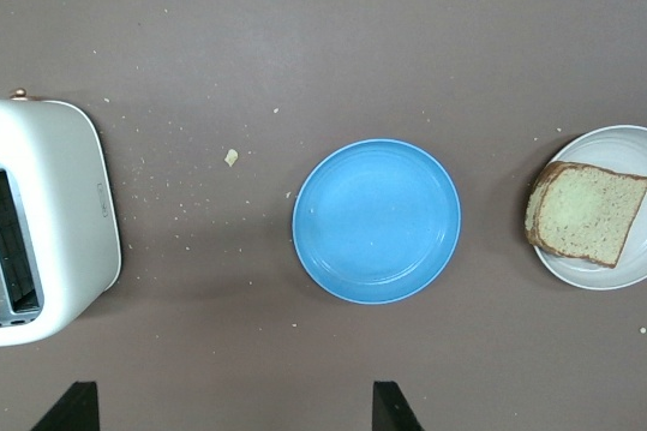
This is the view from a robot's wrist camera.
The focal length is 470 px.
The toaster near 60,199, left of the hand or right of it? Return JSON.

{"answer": "left"}

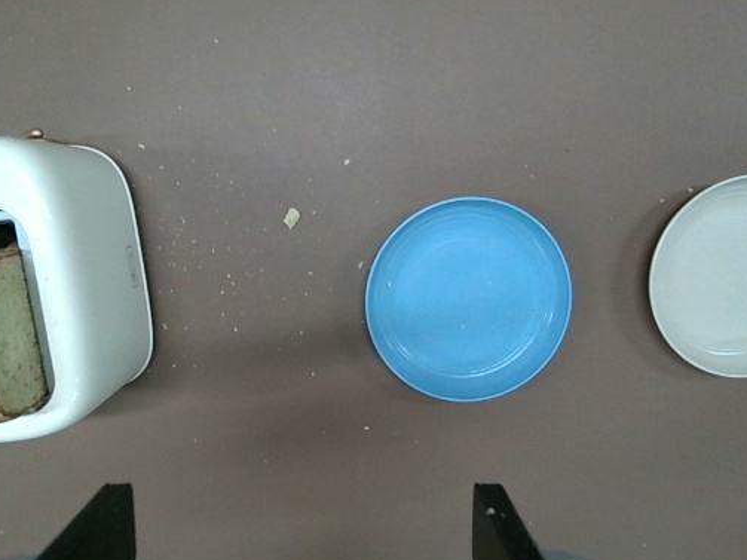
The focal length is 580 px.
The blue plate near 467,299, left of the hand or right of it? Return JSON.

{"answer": "right"}

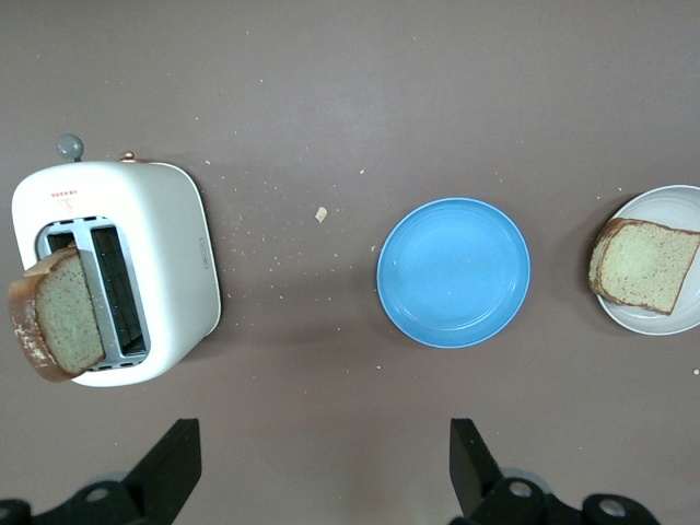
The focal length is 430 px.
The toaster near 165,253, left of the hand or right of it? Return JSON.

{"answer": "left"}

